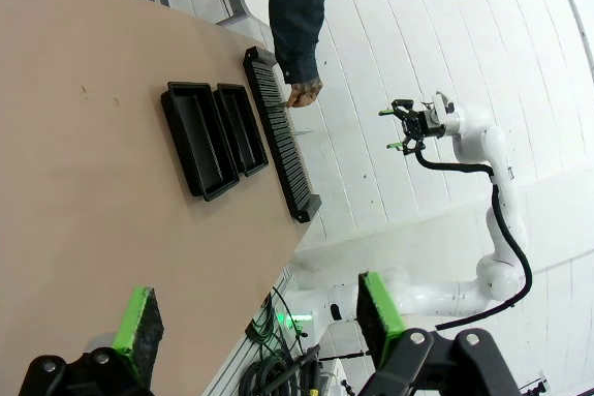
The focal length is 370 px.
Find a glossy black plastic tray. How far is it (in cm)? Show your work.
Position in the image: (201, 177)
Opposite edges: (182, 83), (218, 195)
Apparent size = √((218 − 182)² + (195 − 83)²) = 118 px
Real size ≈ 18.8 cm
Depth = focal length × real size ÷ apparent size = 370 × 18.8 ÷ 118 = 58.9 cm
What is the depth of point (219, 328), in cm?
53.0
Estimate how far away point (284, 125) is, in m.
1.055
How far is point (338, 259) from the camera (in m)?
2.186
